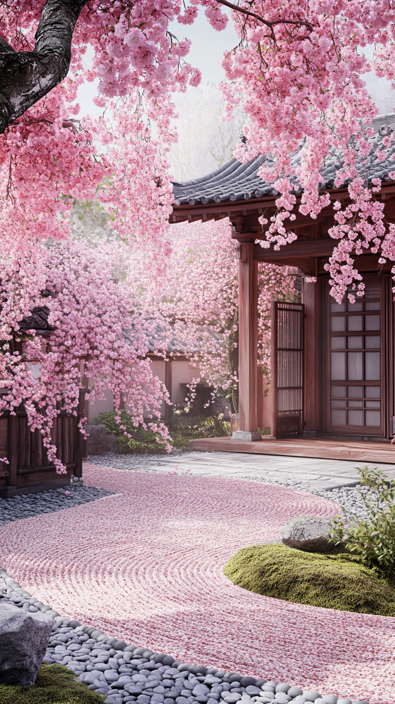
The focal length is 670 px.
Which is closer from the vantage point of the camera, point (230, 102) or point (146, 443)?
point (230, 102)

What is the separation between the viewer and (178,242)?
47.1 feet

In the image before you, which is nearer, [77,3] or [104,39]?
[77,3]

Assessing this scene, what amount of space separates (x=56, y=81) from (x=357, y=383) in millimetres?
8798

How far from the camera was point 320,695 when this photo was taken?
2498 mm

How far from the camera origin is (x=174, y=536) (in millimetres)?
5051

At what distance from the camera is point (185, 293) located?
1315 cm

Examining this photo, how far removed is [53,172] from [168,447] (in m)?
3.20

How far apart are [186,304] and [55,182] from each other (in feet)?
28.6

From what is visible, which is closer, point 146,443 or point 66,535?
point 66,535

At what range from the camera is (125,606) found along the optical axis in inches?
138

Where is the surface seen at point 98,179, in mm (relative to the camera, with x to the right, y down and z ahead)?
(-668, -1159, 4492)

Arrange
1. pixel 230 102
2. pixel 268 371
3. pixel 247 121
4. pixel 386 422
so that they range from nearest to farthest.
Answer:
pixel 230 102 < pixel 386 422 < pixel 268 371 < pixel 247 121

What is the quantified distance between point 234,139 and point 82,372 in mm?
20041

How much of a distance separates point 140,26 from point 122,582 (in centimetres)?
295

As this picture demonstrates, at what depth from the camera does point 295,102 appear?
3877 mm

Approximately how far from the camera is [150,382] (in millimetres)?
6805

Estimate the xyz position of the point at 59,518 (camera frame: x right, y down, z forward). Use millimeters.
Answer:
(-1187, 1432, 5742)

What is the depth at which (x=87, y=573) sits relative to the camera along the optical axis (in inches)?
161

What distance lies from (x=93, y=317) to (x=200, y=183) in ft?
15.2

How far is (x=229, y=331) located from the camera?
1299cm

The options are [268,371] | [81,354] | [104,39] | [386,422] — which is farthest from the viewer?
[268,371]

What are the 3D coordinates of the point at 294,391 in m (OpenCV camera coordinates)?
(1.57, 0.65, 10.82)
